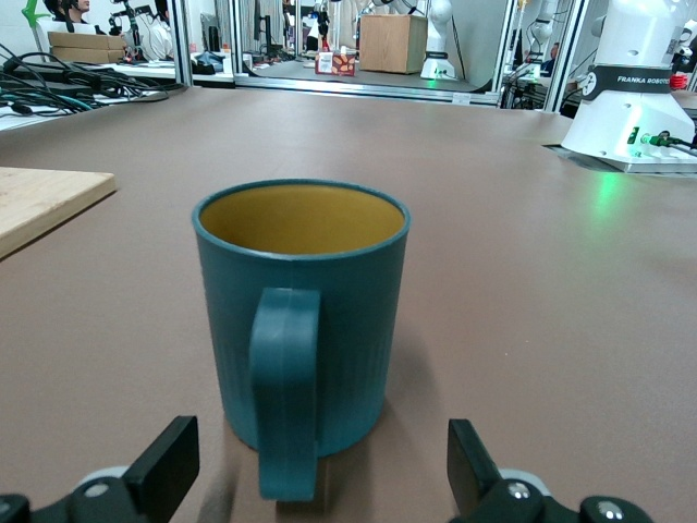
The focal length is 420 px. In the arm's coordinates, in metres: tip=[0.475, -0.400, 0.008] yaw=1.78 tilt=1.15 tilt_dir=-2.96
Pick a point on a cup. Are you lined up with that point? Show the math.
Cup: pixel (298, 317)
Going straight down, the gripper lands at: (325, 425)
Error right in the picture ~ -0.007 m
Error up in the picture ~ -0.016 m (measured in the arm's xy plane; from this camera angle, the point appears above the landing spot)
Picture right, in the arm's axes = (cos(yaw), sin(yaw)) = (cos(1.78), sin(1.78)) = (-0.208, 0.978)
Picture up, in the arm's axes = (-sin(yaw), cos(yaw)) = (-0.978, -0.208)
Move = error right * picture right + error up * picture up = -0.007 * (-0.208, 0.978) + (-0.016) * (-0.978, -0.208) = (0.017, -0.004) m
New position = tip + move = (0.475, -0.400) + (0.017, -0.004) = (0.492, -0.404) m
Length of the move = sqrt(0.017**2 + (-0.004)**2) = 0.017 m
Lined up (within 0.02 m)? 0.017 < 0.02, so yes
